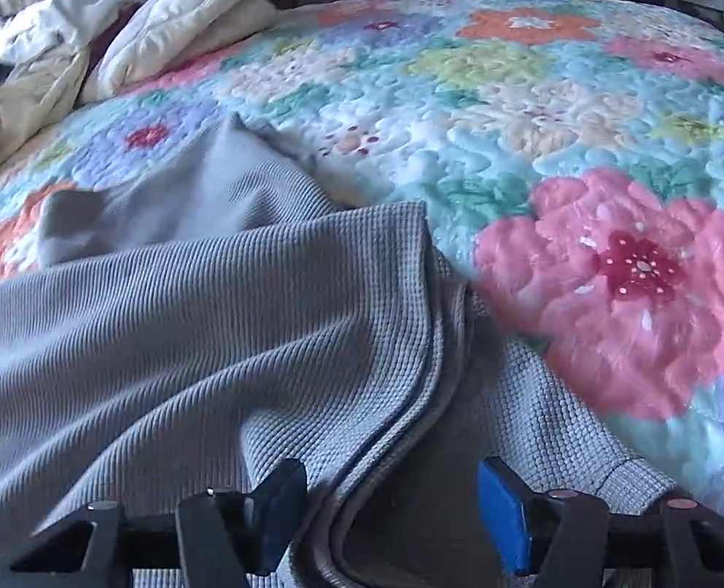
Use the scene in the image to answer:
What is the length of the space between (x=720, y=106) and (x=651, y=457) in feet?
1.142

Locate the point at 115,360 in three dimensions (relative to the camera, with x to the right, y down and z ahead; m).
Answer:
(-0.097, 0.024, 0.197)

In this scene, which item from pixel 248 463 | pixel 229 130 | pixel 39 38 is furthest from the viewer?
pixel 39 38

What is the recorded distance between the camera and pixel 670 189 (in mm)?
281

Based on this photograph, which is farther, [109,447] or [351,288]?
[351,288]

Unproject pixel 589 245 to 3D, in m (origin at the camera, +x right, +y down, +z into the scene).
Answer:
(0.114, -0.026, 0.257)

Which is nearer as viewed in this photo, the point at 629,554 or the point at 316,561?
the point at 629,554

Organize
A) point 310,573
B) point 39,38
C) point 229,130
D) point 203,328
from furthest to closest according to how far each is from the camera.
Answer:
point 39,38 > point 229,130 > point 203,328 > point 310,573

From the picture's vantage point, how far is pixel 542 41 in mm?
524

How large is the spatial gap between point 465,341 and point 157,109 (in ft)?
1.530

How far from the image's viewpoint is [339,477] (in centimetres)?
15.1

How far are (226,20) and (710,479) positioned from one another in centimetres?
70.2

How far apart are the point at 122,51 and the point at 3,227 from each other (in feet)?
1.033

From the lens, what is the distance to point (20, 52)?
0.623m

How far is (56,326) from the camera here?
0.220m

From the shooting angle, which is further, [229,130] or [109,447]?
[229,130]

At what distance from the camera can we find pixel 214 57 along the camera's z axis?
24.59 inches

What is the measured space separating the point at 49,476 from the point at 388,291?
0.491 feet

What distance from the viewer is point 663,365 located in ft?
0.660

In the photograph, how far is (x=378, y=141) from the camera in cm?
37.7

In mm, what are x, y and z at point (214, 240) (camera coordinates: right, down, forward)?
(-62, -23, 225)

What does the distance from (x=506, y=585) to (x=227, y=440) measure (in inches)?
4.01

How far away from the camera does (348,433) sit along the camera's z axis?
0.167 metres
